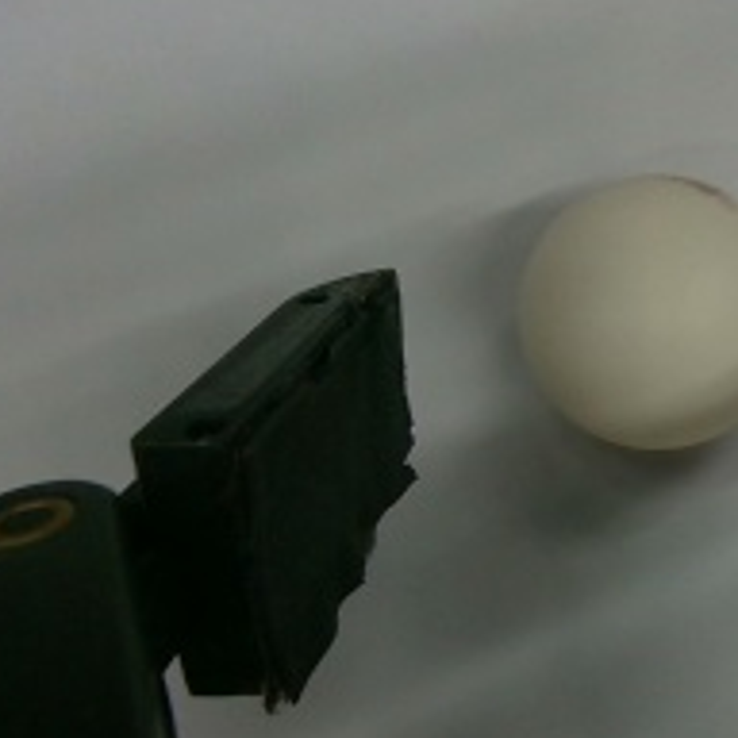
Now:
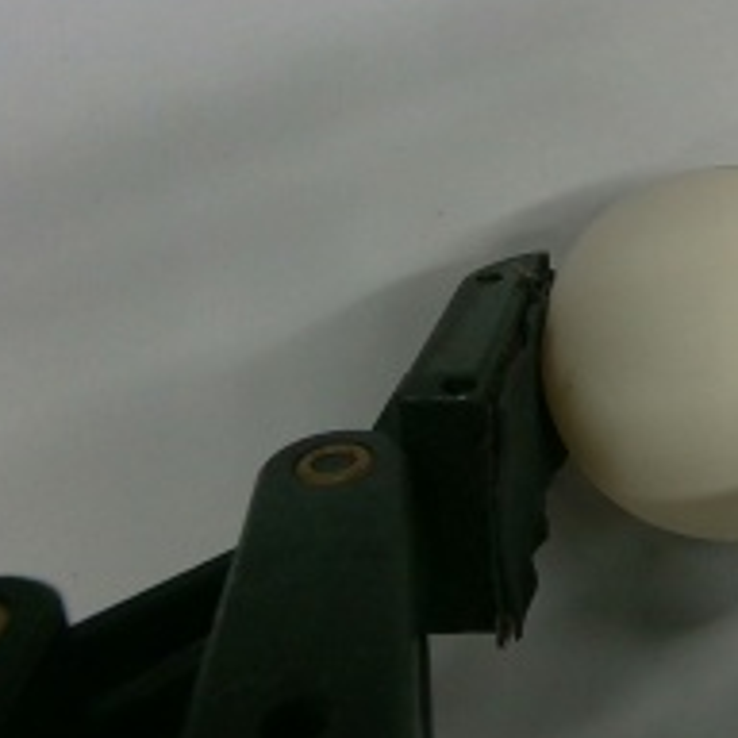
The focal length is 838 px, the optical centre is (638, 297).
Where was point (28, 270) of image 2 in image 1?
[114, 249]
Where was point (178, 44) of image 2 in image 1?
[232, 72]
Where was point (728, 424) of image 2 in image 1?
[667, 344]
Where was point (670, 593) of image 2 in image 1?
[624, 497]
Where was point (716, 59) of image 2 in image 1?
[658, 91]
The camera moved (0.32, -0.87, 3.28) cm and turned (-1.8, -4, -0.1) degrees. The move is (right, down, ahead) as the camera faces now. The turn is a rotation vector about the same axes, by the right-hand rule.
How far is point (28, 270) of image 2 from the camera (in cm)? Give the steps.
In image 1: (114, 249)
Lens distortion: small
Corrected for the turn = (114, 249) rotated by (1.8, 4, 0.1) degrees = (191, 224)
Parallax in x = 191 - 28 = 163 px
Pixels from centre = 191 - 638 = -447 px
Depth = (focal length * move right - pixels from centre * move ahead) / parallax = (838 * 0.32 - (-447) * 3.28) / 163 = (268.16 - (-1466.16)) / 163 = 1734.32 / 163 = 10.6 cm
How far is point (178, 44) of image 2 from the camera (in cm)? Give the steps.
In image 1: (232, 72)
Lens distortion: small
Corrected for the turn = (232, 72) rotated by (1.8, 4, 0.1) degrees = (299, 50)
Parallax in x = 299 - 178 = 121 px
Pixels from centre = 299 - 638 = -339 px
Depth = (focal length * move right - pixels from centre * move ahead) / parallax = (838 * 0.32 - (-339) * 3.28) / 121 = (268.16 - (-1111.92)) / 121 = 1380.08 / 121 = 11.4 cm
